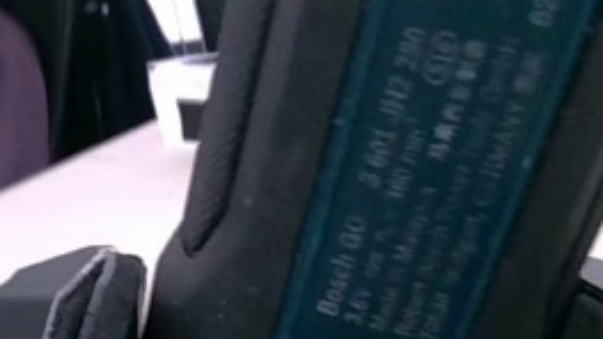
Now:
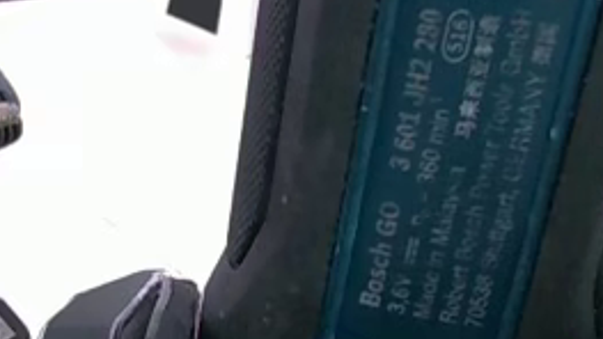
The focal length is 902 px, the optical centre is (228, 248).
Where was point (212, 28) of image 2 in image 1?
hidden
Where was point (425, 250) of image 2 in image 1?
moved
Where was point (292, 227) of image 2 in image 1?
moved
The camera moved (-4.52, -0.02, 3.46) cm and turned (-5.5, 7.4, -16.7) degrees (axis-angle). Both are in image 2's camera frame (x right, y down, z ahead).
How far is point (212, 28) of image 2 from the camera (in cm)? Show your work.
In image 1: hidden, so can't triangulate
Depth by eye ≈ 64.6 cm
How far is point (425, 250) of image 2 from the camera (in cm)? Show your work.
In image 1: it moved, so can't triangulate
Depth by eye ≈ 6.9 cm
